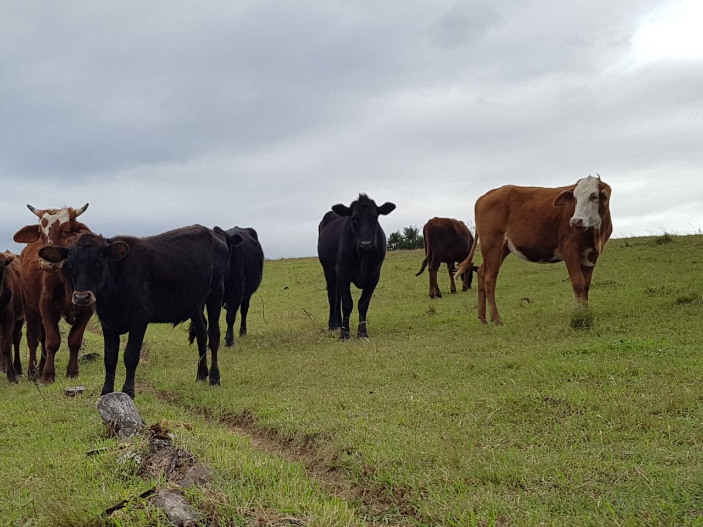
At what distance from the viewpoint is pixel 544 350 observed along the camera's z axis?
7.30 metres

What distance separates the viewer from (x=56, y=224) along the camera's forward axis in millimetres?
8883

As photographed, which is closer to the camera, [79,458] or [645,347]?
[79,458]

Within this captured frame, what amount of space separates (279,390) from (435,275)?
948 centimetres

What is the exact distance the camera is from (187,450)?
14.0ft

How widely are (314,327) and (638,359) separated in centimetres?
726

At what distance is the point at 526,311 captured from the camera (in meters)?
11.4

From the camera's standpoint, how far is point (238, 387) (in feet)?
24.4

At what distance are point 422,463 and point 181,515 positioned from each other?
5.61 feet

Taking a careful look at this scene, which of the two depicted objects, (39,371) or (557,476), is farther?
(39,371)

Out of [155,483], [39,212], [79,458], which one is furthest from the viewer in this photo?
[39,212]

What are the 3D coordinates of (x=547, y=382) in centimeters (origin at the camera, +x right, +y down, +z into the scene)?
(195, 118, 594)

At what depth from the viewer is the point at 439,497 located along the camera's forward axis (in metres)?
3.67

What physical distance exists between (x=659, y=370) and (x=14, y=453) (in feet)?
19.3

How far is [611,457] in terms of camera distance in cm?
402

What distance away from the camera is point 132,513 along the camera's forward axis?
331 centimetres

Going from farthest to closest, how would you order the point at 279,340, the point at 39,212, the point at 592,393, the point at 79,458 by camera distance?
the point at 279,340
the point at 39,212
the point at 592,393
the point at 79,458

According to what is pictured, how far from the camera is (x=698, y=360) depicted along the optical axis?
600cm

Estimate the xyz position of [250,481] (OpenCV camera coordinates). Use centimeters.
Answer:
(-65, 141, 389)

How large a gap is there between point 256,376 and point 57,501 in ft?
14.7

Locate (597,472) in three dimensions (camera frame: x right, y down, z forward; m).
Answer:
(1.56, 1.33, 3.81)

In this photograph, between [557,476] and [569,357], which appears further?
[569,357]

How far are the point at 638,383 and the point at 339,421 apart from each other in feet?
9.10
